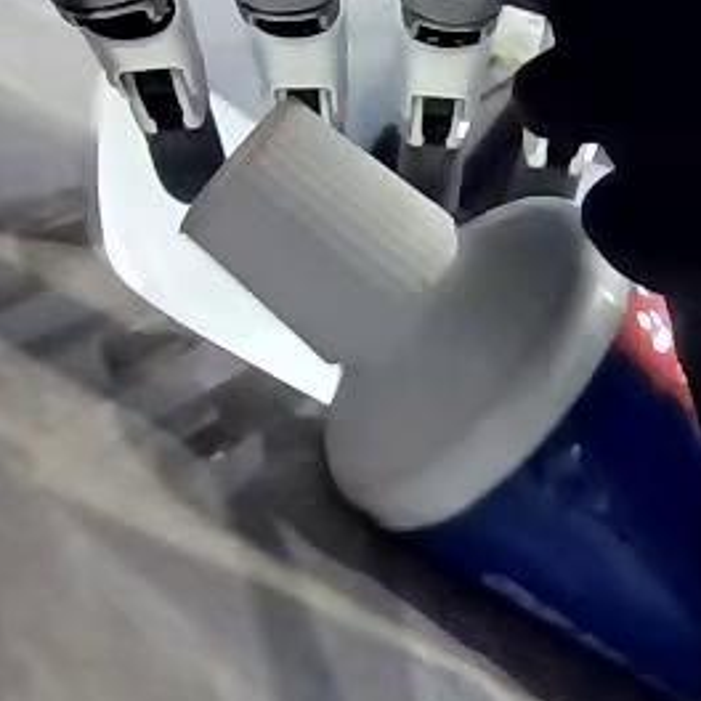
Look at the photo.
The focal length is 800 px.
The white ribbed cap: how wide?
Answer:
0.028 m
